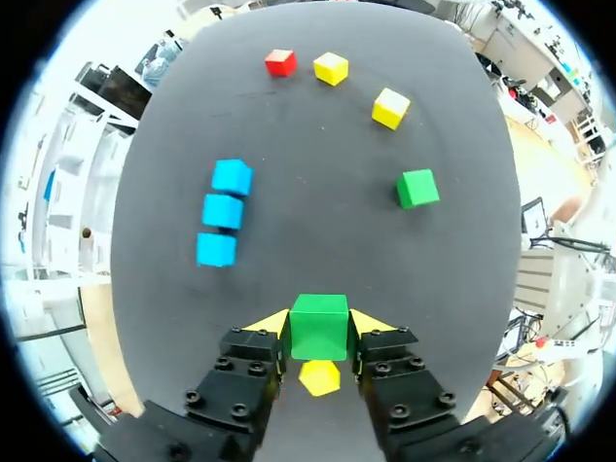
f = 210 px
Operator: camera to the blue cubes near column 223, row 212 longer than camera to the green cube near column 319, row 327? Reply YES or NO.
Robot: YES.
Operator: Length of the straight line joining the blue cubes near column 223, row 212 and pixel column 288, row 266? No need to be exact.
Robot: 3 inches.
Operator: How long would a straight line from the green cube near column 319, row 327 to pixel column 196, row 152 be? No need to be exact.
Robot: 10 inches.
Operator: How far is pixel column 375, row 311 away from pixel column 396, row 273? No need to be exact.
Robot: 2 inches.
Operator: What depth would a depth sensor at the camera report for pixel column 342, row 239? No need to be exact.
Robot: 8 inches.
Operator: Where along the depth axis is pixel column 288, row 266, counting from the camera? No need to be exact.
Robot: 8 inches.
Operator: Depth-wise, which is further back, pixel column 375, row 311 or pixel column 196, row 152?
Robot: Pixel column 196, row 152.
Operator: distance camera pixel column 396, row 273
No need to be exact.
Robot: 7 inches.
